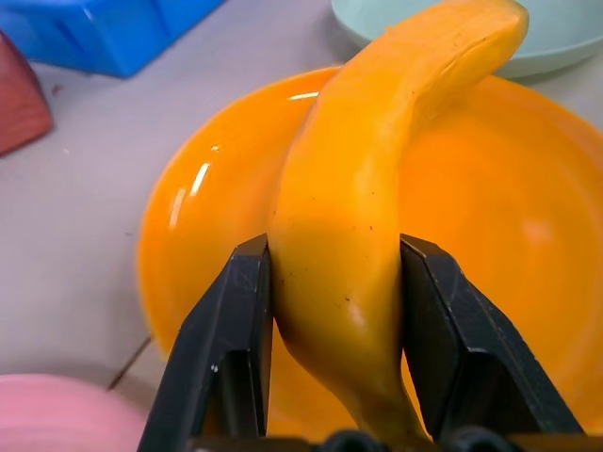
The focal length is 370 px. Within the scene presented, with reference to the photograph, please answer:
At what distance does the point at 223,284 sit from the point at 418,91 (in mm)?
87

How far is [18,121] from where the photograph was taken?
25.1 cm

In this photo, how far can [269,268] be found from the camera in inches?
3.47

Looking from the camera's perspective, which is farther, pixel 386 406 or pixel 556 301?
pixel 556 301

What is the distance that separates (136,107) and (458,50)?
0.224 metres

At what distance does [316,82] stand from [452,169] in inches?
3.53

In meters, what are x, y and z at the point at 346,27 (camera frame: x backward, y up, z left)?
(-0.236, 0.128, -0.029)

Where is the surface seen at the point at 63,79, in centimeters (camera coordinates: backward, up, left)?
(-31.4, 12.7, 20.0)

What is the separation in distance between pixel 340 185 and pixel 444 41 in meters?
0.080

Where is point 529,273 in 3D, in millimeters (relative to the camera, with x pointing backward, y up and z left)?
(-135, -17, -84)

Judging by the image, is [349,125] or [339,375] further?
[349,125]

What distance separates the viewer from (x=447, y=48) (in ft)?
0.420

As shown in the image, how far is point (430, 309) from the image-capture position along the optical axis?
7.3 centimetres

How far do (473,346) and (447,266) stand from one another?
0.063 ft

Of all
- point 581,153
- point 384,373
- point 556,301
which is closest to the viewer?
point 384,373

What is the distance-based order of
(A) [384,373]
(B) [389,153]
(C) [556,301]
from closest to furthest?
1. (A) [384,373]
2. (B) [389,153]
3. (C) [556,301]

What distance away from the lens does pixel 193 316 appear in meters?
0.069

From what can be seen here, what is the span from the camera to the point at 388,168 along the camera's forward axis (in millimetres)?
95

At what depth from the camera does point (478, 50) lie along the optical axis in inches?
5.27

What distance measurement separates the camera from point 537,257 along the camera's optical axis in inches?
5.46

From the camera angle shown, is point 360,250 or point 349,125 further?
point 349,125

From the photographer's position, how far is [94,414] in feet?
0.401

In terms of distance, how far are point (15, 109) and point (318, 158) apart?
0.256 metres
